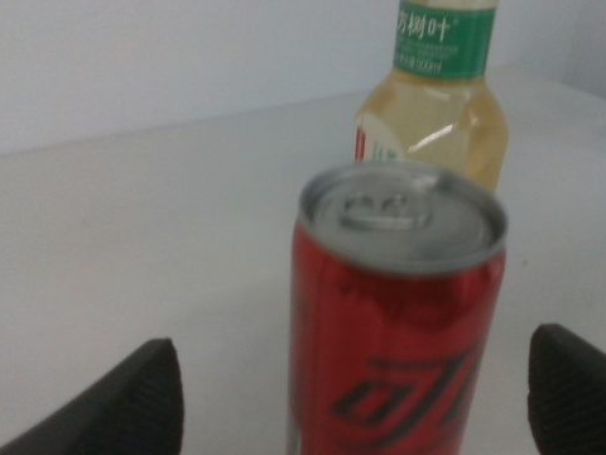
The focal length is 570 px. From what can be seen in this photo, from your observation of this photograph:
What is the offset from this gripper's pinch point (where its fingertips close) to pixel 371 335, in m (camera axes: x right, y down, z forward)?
(0.006, -0.003, 0.028)

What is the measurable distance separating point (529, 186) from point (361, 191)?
37.7 cm

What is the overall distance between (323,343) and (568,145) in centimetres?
50.1

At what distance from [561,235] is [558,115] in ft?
0.910

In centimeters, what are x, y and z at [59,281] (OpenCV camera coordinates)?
(-14.9, 3.3, 36.5)

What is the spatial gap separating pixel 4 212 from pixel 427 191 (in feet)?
1.238

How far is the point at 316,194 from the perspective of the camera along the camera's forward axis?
0.159m

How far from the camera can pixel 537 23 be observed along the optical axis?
30.91 inches

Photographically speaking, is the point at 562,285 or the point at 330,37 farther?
the point at 330,37

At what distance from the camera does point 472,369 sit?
17.8 cm

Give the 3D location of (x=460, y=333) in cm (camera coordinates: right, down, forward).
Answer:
(4.3, 2.9, 15.3)

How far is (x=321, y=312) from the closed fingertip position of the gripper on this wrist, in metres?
0.035

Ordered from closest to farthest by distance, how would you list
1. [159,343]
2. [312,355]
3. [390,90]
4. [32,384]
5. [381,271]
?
[159,343], [381,271], [312,355], [390,90], [32,384]

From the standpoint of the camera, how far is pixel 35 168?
51.4 centimetres

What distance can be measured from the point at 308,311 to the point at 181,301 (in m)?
0.208

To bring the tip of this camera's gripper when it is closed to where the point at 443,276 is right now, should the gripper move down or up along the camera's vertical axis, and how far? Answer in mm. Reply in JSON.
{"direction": "up", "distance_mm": 19}

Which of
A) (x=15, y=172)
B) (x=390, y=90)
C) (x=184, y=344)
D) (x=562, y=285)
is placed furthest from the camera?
(x=15, y=172)

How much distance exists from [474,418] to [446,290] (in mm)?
162

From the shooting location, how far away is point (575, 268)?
384mm

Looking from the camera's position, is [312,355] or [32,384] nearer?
[312,355]

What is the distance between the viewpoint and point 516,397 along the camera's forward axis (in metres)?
0.287

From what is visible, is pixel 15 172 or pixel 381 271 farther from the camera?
pixel 15 172

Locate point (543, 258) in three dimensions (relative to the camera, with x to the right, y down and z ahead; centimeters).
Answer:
(16.9, 2.2, 39.4)

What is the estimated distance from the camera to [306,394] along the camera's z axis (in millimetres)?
174

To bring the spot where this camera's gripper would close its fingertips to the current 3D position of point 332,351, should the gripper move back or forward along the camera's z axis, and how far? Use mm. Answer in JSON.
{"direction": "forward", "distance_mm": 37}

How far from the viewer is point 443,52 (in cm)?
22.7

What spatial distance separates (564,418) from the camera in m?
0.100
